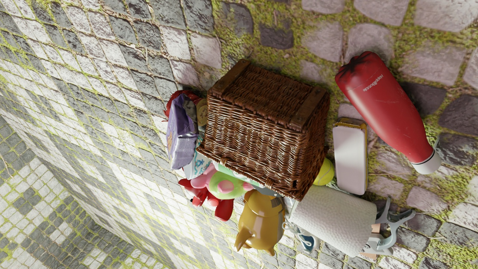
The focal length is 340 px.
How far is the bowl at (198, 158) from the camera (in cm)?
94.4
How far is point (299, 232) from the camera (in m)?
0.907
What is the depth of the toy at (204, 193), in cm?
108.9
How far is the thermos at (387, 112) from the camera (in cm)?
55.8
